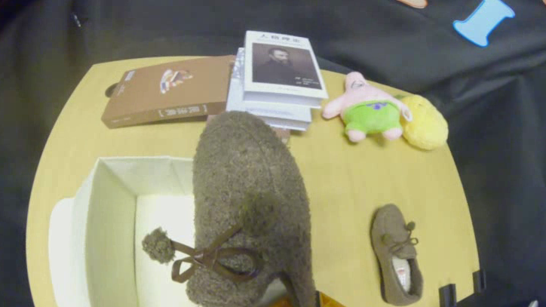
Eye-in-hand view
**Question:** Say how far the point at x=266, y=115 is from the point at x=415, y=179. In metres, please. Number only.
**Answer:** 0.423

**Question:** Please compare the point at x=220, y=85 and the point at x=455, y=151 and say which is nearer to the camera.
**Answer:** point at x=220, y=85

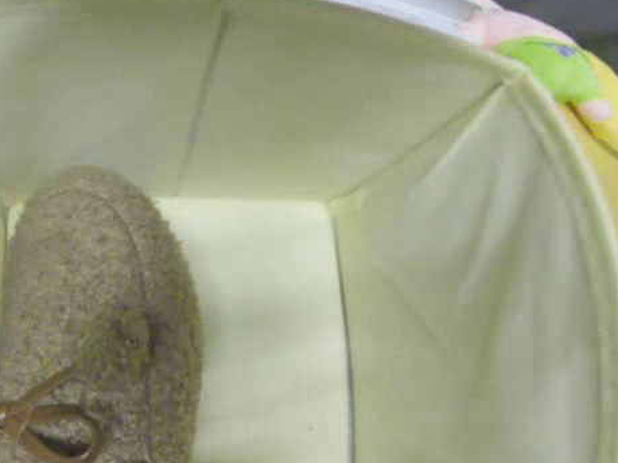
**Question:** Say how far the point at x=333, y=26 is from the point at x=393, y=341. In metres, please. Number only.
**Answer:** 0.160

**Question:** Please compare the point at x=374, y=152 and the point at x=311, y=322 and say which is nearer to the camera.
**Answer:** point at x=374, y=152

